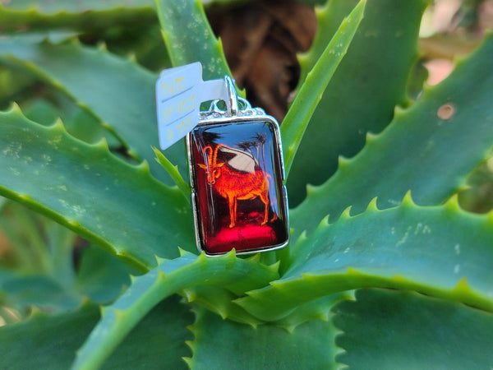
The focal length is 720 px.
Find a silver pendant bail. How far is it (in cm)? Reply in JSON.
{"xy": [231, 96], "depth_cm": 17.4}
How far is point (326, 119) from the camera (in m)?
0.218
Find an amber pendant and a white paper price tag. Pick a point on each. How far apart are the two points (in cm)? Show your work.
Amber pendant: pixel (237, 179), depth ≈ 17.1 cm
White paper price tag: pixel (182, 100), depth ≈ 15.9 cm
Offset across the image ≈ 2.1 cm
Depth offset = 17.1 - 15.9 = 1.2 cm
Total distance = √(offset across the image² + depth offset²) = √(2.1² + 1.2²) = 2.4 cm
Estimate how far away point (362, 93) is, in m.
0.218
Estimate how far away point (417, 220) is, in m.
0.150
